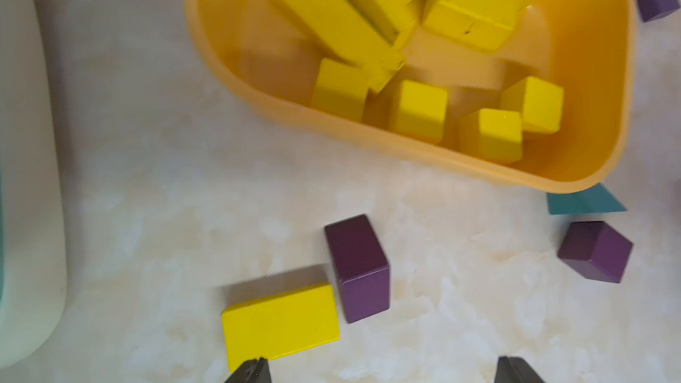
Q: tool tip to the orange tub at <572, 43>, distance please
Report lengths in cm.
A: 25.8 cm in a straight line.
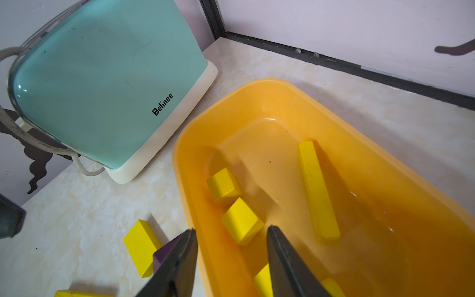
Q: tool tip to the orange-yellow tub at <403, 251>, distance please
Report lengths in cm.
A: 15.0 cm in a straight line.
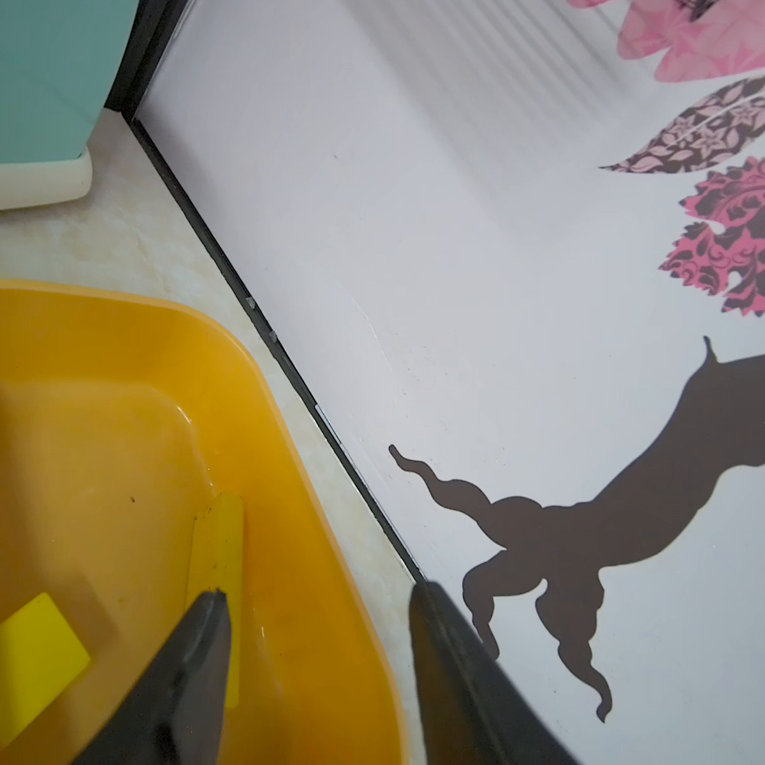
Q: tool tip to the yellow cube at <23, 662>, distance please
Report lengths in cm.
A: 11.7 cm in a straight line.
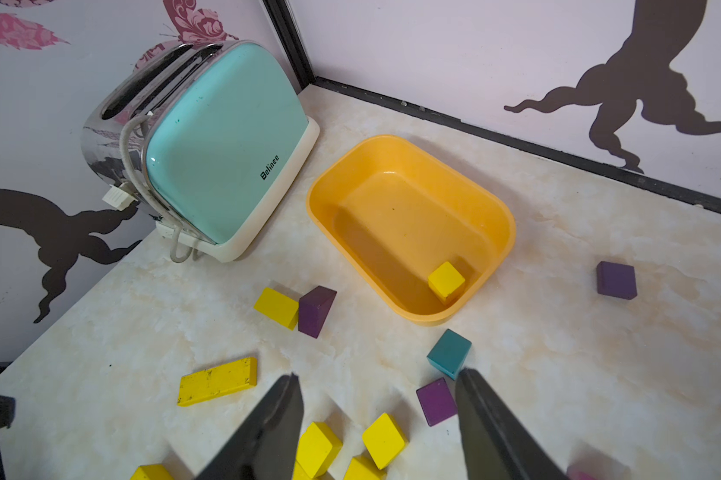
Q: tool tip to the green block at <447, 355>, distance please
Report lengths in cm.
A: 21.6 cm in a straight line.
